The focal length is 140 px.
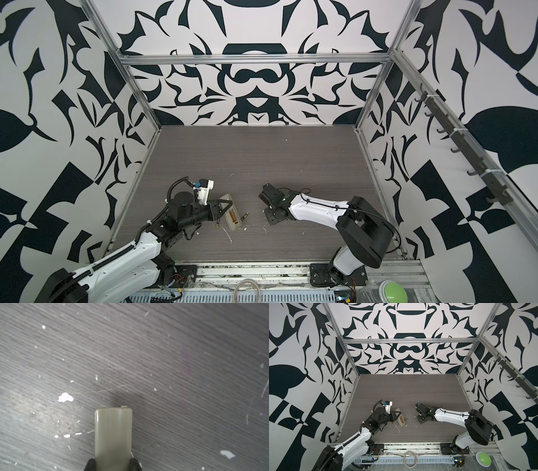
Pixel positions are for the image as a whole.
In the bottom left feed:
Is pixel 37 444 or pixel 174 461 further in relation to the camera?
pixel 174 461

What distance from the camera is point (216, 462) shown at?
0.127m

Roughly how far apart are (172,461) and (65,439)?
0.088m

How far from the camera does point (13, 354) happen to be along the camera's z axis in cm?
8.7

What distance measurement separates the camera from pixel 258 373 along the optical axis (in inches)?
4.83

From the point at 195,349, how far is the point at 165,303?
0.038 m

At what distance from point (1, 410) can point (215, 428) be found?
0.547ft

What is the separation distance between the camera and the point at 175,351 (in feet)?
0.356

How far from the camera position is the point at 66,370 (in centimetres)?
9.5

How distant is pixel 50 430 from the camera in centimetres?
9.9

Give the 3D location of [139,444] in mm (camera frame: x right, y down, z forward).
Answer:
(3, 43, 113)

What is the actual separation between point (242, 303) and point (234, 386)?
0.056m

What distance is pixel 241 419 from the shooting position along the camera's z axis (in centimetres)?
12.6

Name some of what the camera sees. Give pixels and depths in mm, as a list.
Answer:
- small off-white cover (112, 432): 86 mm

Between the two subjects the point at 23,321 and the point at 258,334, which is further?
the point at 258,334

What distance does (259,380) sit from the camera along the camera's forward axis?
124 millimetres

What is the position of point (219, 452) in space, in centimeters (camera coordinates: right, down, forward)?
(6.8, 5.0, 12.6)
